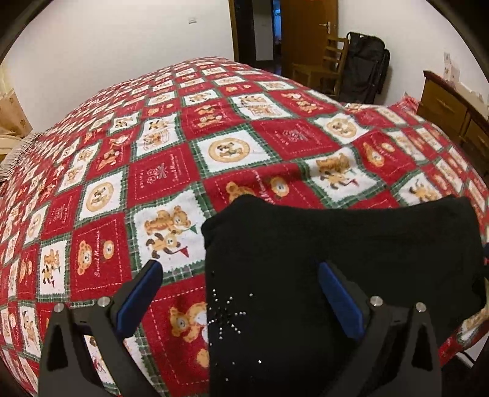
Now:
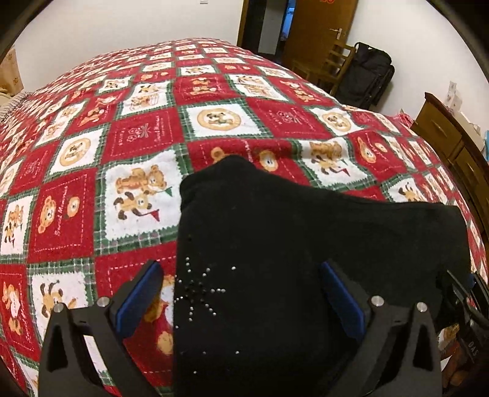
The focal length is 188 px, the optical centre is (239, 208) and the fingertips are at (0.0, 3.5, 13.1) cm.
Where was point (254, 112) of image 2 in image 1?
[261, 137]
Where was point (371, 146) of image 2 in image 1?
[377, 148]
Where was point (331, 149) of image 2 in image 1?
[338, 162]
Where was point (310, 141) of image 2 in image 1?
[317, 159]
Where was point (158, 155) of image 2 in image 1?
[178, 196]
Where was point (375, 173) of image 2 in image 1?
[384, 177]
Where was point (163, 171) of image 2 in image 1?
[185, 211]
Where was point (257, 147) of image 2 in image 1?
[267, 176]
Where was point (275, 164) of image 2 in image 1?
[286, 189]
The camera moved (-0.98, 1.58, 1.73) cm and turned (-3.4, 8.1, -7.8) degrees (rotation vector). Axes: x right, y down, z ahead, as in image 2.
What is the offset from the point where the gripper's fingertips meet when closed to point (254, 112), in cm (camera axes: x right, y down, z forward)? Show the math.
In image 1: (261, 137)
Lens distortion: too large to triangulate
Depth ≈ 22.5 cm
Right of the camera ≈ 2.1 cm
Down from the camera ≈ -12.6 cm
From the fingertips = (right, down, depth) - fingertips = (2.1, -12.6, 22.5) - (0.0, 3.5, 13.1) = (2.1, -16.1, 9.4) cm
Is that point where the fingertips would close? no
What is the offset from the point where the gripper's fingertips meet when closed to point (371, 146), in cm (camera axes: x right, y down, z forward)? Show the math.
In image 1: (377, 148)
Lens distortion: too large to triangulate
Depth ≈ 21.1 cm
Right of the camera ≈ 19.1 cm
Down from the camera ≈ -9.0 cm
From the fingertips = (right, down, depth) - fingertips = (19.1, -9.0, 21.1) - (0.0, 3.5, 13.1) = (19.1, -12.5, 8.0) cm
Is that point where the fingertips would close? no
